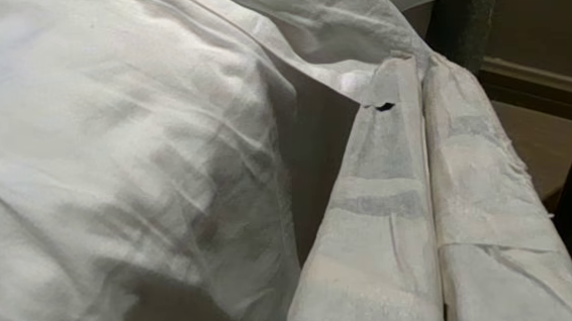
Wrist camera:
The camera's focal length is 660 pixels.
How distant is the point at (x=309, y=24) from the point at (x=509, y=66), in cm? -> 76.4 cm.
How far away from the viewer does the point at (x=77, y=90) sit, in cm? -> 28.6 cm.
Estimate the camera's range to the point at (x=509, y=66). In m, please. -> 1.011 m.
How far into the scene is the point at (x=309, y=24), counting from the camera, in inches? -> 13.2 in.
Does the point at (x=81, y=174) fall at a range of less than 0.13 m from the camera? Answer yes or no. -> No.
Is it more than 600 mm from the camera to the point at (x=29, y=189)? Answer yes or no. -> No.
